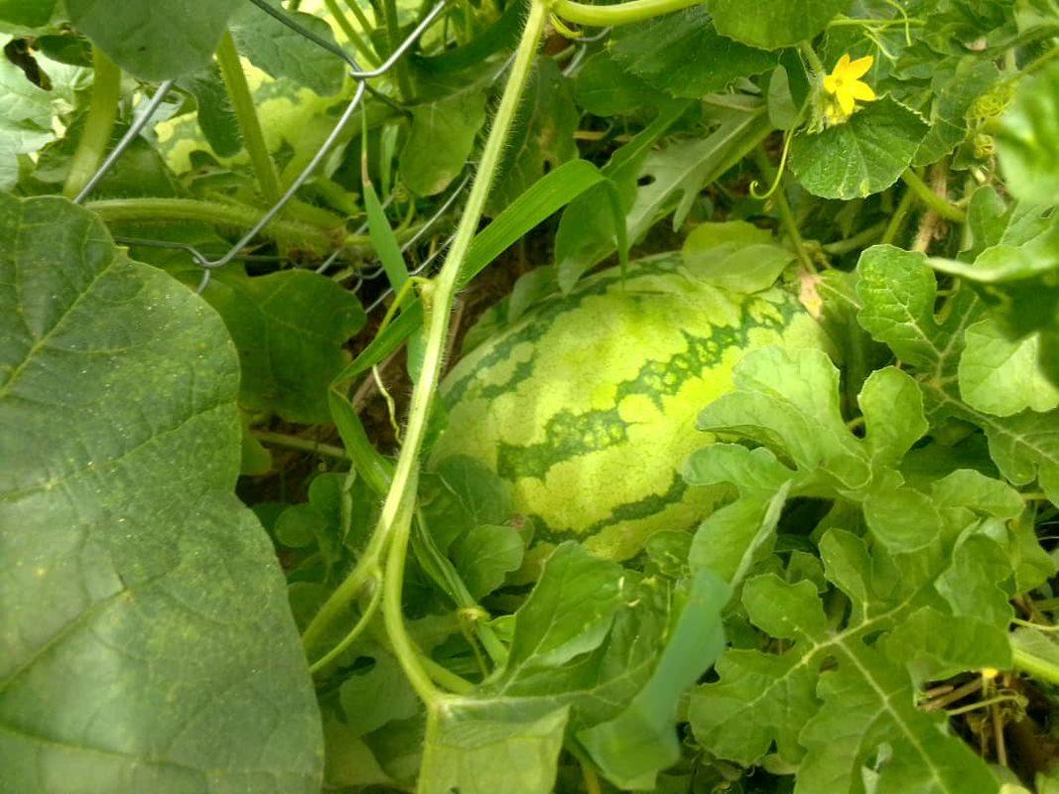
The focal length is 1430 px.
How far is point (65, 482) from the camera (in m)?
0.750
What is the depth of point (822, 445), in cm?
85.6
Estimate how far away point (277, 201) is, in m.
1.068
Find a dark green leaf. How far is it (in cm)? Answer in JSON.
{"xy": [859, 152], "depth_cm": 93.4}
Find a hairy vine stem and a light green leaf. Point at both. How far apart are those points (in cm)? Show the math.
Hairy vine stem: pixel (222, 219), depth ≈ 102.9 cm
Light green leaf: pixel (607, 209), depth ≈ 99.9 cm
Difference in the image plane ≈ 27.5 cm
Depth difference = 102.9 − 99.9 = 3.0 cm
Total distance = √(difference in the image plane² + depth difference²) = √(27.5² + 3.0²) = 27.7 cm
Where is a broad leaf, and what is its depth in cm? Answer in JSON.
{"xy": [684, 54], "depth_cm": 94.8}
